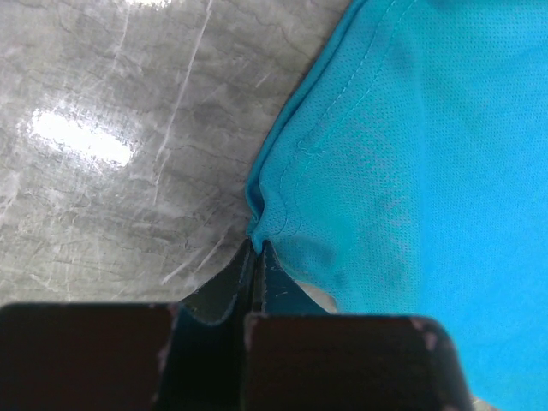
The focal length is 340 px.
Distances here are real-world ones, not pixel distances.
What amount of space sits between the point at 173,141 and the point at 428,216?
4.83 inches

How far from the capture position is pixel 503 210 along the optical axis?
0.579 ft

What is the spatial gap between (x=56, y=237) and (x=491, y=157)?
7.72 inches

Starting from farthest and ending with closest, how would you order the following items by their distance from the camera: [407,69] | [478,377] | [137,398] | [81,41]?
[478,377], [407,69], [81,41], [137,398]

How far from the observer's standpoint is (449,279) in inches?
7.33

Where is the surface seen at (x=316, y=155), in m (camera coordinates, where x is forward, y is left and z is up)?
(0.137, -0.018, 0.021)

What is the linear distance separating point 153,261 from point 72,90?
73mm

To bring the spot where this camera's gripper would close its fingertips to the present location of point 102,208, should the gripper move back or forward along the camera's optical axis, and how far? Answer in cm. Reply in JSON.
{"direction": "back", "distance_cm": 2.0}

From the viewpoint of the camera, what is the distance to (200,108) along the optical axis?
122mm

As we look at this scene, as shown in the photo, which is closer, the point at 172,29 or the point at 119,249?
the point at 172,29

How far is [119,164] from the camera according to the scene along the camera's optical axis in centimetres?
12.4

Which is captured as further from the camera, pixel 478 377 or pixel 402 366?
pixel 478 377

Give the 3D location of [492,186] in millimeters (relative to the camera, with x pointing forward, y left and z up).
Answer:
(168, -111, 11)

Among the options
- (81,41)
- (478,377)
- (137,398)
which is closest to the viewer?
(137,398)

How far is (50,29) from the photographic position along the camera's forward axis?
4.01 inches

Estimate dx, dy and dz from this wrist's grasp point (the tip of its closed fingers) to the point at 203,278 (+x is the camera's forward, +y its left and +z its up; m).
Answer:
(0.005, 0.026, -0.015)

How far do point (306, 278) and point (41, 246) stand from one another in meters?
0.11

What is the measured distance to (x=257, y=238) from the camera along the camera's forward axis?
0.470ft

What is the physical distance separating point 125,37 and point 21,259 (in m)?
0.09

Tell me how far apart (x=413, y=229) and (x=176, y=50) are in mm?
126

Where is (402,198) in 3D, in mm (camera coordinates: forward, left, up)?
(151, -59, 4)

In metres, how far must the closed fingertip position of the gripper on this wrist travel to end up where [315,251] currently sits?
0.03

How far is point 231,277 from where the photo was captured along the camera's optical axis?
0.10 metres

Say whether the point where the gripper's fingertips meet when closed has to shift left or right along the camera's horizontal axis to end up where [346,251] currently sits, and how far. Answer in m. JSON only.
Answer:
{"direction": "right", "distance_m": 0.041}

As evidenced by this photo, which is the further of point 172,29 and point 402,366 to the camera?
point 172,29

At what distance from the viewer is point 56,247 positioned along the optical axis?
0.13m

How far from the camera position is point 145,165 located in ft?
0.41
